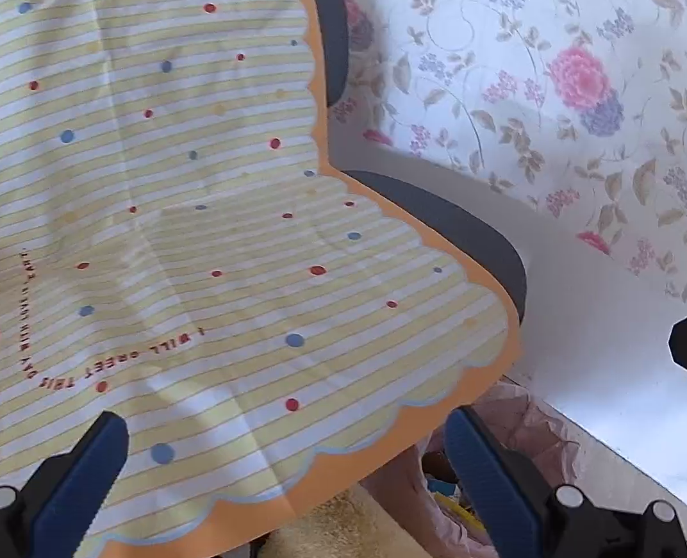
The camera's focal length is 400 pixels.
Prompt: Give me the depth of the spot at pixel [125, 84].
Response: Depth: 34.3 cm.

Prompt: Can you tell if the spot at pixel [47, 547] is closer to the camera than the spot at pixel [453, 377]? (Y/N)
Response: Y

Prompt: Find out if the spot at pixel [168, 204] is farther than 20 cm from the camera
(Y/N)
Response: Y

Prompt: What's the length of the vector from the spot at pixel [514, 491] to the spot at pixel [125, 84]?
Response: About 46.0 cm.

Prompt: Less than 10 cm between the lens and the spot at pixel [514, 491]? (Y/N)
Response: Y

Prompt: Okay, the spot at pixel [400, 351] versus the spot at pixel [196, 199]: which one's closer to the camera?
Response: The spot at pixel [400, 351] is the nearer one.

